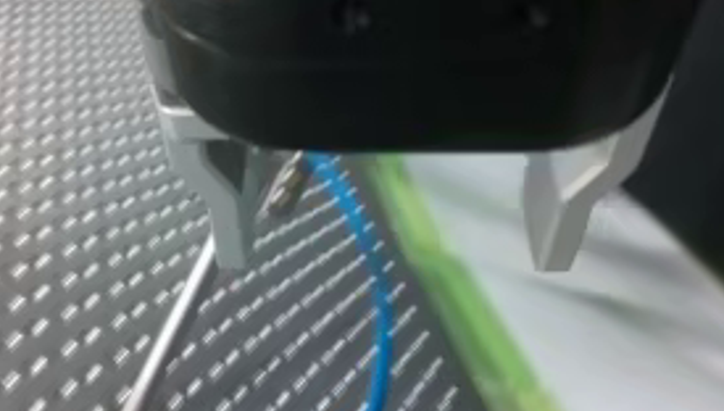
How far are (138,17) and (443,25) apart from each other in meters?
0.57

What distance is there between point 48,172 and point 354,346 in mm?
172

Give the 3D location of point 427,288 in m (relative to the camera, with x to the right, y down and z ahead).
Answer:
(0.039, 0.050, 0.478)

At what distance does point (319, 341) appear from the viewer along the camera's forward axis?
15.00 inches

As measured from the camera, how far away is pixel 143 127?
470 mm

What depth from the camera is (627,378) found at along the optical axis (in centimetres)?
51.5

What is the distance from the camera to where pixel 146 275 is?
35.7cm

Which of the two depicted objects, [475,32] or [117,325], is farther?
[117,325]

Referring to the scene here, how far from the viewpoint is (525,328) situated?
497mm

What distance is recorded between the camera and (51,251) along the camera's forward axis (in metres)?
0.34

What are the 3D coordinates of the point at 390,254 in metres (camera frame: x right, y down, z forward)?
(0.018, 0.030, 0.490)

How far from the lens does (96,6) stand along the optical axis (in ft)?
1.94

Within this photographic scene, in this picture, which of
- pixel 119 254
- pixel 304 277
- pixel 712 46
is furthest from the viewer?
pixel 712 46

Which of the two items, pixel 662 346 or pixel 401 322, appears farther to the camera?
pixel 662 346

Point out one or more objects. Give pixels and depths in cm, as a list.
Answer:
- thin post (167, 346): 25.4 cm

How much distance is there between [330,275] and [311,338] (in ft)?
0.20

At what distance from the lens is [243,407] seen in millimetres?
319

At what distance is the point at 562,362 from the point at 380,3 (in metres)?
0.44
